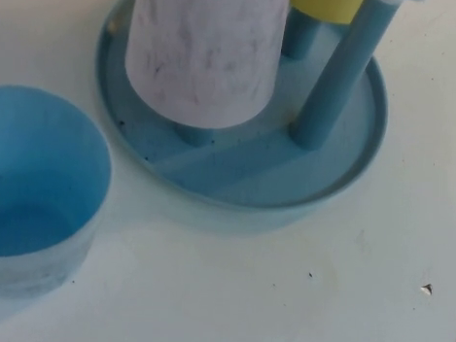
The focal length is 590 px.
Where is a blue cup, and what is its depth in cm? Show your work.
Position in the image: (38, 157)
Edges: (38, 89), (38, 292)
Span in pixels = 292 - 89 = 203 px
Actual span: about 10.4 cm
Depth = focal length * actual span / span in pixels = 590 * 10.4 / 203 = 30.2 cm
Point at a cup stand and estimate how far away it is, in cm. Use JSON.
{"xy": [248, 165], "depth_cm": 38.2}
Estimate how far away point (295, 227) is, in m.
0.368
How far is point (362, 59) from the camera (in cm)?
32.6
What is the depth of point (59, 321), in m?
0.316
